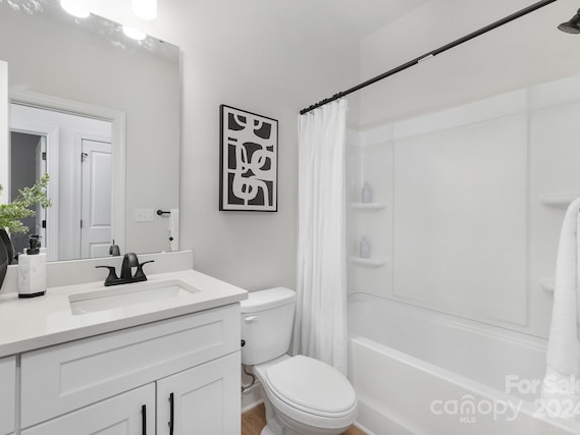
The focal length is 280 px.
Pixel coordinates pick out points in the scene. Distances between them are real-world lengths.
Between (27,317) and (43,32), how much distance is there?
1.14 m

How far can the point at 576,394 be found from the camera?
906 millimetres

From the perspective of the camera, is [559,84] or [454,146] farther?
[454,146]

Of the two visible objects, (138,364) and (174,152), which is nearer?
(138,364)

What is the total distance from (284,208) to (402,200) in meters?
0.97

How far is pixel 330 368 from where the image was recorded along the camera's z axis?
4.83ft

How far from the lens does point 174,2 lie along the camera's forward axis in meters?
1.48

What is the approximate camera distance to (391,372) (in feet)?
4.93

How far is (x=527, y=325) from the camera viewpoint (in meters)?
1.67

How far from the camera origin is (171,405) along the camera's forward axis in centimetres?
91

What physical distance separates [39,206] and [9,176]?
143 millimetres

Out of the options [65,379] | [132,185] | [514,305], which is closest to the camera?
[65,379]

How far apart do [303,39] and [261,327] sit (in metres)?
1.98

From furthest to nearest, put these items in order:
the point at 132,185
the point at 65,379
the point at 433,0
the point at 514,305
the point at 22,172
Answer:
1. the point at 433,0
2. the point at 514,305
3. the point at 132,185
4. the point at 22,172
5. the point at 65,379

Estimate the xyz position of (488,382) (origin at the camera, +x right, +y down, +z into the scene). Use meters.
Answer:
(1.20, 1.00, 1.74)

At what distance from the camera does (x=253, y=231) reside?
1825mm

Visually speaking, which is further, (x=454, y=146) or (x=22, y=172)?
(x=454, y=146)

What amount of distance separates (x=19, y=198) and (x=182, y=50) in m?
1.04

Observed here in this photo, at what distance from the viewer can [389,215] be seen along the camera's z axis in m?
2.34

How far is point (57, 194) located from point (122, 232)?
0.30 meters

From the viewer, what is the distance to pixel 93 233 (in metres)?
1.26

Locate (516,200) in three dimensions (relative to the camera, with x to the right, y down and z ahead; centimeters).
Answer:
(135, -10, 172)

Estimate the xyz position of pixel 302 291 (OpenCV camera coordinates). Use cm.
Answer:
(8, 51, 193)
